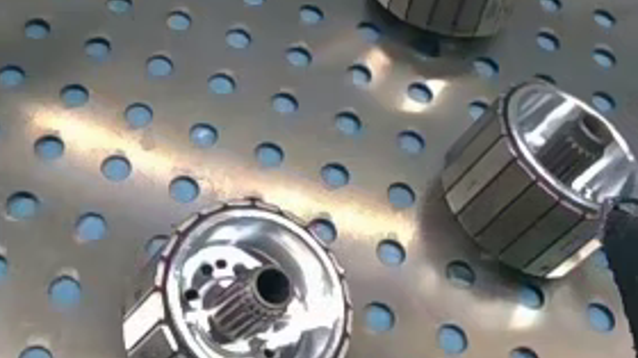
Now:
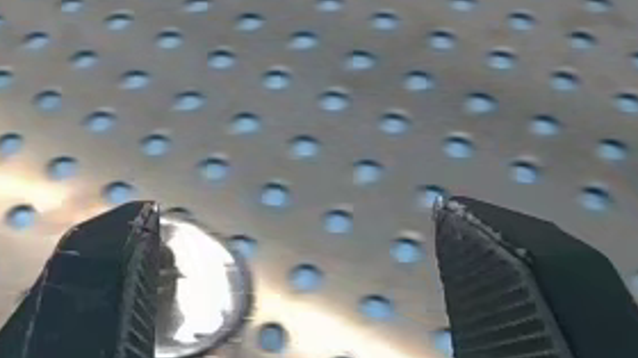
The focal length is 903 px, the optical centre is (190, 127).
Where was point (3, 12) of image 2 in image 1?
out of view
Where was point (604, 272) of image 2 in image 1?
on the gripper
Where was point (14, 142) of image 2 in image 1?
out of view
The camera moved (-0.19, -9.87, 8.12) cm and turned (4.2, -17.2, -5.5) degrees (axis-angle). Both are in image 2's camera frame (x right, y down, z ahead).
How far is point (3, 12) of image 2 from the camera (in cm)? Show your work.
Match in image 1: out of view, so can't triangulate
Depth ≈ 24.5 cm
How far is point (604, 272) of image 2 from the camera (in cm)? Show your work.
Match in image 1: it moves with the camera, so can't triangulate
Depth ≈ 7.9 cm
